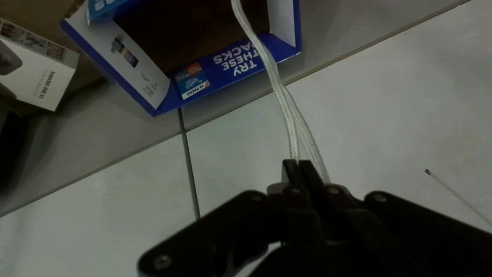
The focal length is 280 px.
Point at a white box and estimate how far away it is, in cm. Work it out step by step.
Location: (42, 76)
Endpoints: (12, 98), (41, 36)
Size in the image = sqrt((41 - 12)**2 + (98 - 36)**2) = 68 px
Actual size ~ 12.7 cm
Distance = focal length * actual size / size in the image = 280 * 12.7 / 68 = 52.3 cm
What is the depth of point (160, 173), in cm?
42.1
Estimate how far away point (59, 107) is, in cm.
62.6
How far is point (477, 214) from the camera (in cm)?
26.4
